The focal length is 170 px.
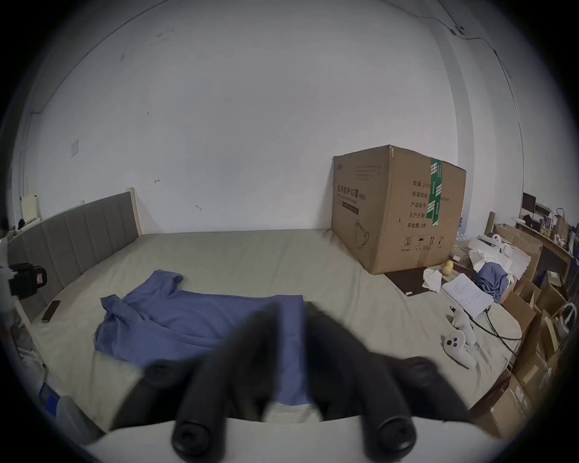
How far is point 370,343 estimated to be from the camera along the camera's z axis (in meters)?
0.332

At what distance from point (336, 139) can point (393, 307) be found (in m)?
1.022

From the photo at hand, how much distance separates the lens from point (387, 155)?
48.7cm

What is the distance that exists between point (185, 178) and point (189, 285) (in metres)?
0.801

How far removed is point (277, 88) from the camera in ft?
2.806

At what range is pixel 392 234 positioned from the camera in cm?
57.5

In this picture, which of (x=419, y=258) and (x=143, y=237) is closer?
(x=419, y=258)

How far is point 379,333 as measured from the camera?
35.5cm

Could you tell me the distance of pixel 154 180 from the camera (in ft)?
3.177

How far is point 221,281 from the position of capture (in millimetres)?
578

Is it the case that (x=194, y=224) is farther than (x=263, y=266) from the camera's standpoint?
Yes

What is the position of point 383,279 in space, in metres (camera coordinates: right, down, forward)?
(0.366, 0.185, 0.585)

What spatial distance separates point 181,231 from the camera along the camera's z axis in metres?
1.117

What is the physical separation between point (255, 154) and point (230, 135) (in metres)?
0.215

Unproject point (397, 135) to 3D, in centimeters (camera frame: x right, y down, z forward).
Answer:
(82.8, -74.0, 100.5)

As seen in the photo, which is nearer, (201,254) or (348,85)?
(201,254)

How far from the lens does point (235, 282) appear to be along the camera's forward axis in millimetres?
578

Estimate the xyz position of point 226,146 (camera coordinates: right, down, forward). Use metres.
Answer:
(-0.405, -0.547, 0.966)

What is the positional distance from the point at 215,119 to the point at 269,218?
0.765 metres

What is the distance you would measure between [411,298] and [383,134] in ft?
3.671

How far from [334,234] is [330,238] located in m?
0.095

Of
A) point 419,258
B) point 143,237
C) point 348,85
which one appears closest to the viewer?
point 419,258

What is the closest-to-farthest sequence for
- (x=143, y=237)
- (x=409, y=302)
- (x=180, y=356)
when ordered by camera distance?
(x=180, y=356)
(x=409, y=302)
(x=143, y=237)
